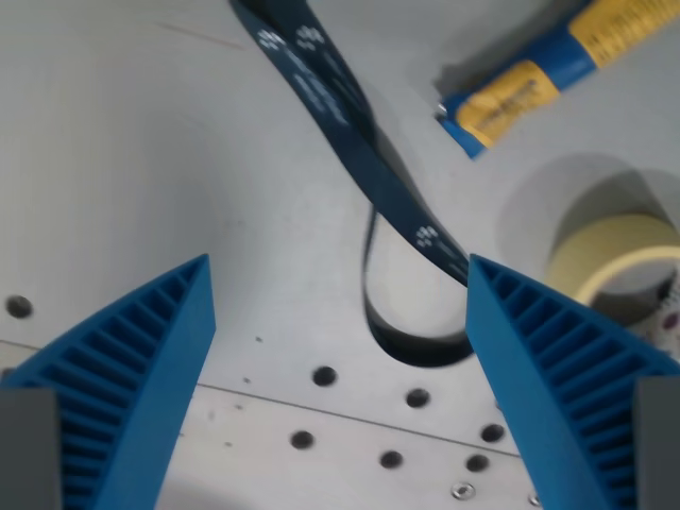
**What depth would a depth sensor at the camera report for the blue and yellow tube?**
33.8 centimetres

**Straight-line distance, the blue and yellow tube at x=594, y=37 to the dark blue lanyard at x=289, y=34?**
16.2 centimetres

